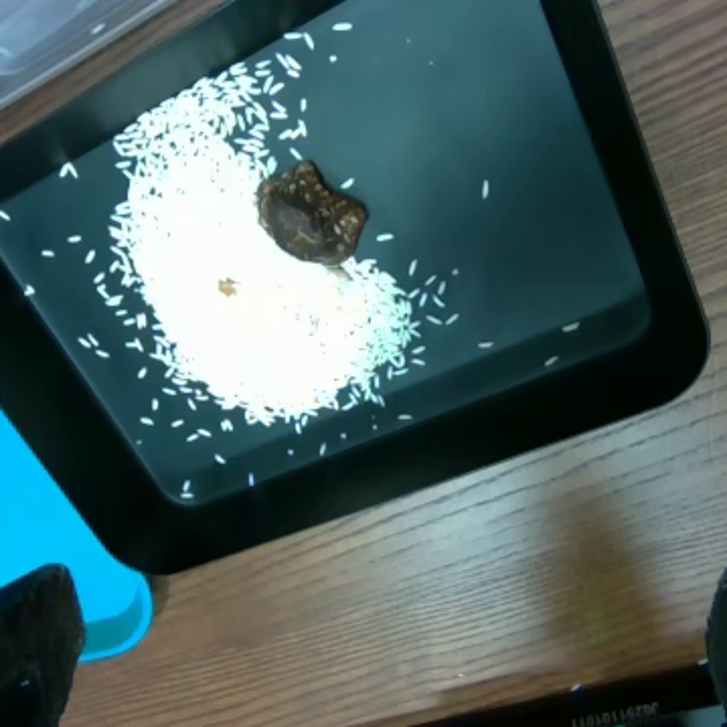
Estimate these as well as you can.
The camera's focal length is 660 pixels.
hand-frame displacement to the black tray at <551, 254> = 6.3 cm to the right, 0.1 cm up, 18.6 cm forward
